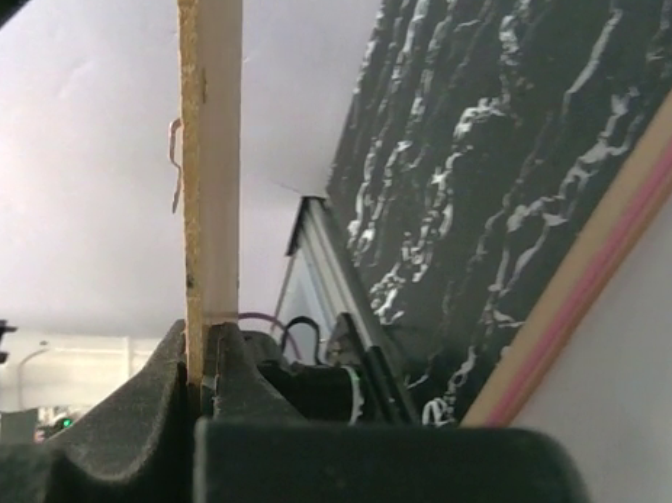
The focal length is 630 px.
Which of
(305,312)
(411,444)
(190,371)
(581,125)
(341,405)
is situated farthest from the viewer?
(305,312)

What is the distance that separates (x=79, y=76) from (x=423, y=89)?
38.8 centimetres

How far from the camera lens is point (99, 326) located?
0.887 meters

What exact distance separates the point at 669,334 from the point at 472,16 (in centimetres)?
29.7

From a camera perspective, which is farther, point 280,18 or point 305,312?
point 305,312

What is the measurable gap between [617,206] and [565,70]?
11.5 centimetres

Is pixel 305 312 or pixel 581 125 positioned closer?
pixel 581 125

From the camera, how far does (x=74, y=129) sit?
71.8 cm

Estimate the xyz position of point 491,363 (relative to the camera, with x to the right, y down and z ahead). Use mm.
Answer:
(100, 74, 437)

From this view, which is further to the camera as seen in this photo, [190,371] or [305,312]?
[305,312]

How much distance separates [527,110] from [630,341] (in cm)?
16.8

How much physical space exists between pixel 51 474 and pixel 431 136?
53.3 centimetres

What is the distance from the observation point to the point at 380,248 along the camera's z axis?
24.38 inches

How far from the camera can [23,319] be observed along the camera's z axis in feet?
2.797

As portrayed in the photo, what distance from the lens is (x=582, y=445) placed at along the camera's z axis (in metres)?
0.352

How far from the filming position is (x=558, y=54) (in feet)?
1.332

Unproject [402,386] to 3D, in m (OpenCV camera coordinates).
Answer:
(0.054, 0.115, 0.547)

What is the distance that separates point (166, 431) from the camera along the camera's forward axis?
0.080 metres

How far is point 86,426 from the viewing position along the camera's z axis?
0.254ft

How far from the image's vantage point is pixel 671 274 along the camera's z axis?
316 mm

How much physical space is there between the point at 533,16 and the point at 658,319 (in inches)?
8.62

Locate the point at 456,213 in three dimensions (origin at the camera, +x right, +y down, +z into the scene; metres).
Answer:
(0.088, -0.028, 0.497)

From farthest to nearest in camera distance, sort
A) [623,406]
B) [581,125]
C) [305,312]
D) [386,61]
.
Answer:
[305,312], [386,61], [581,125], [623,406]
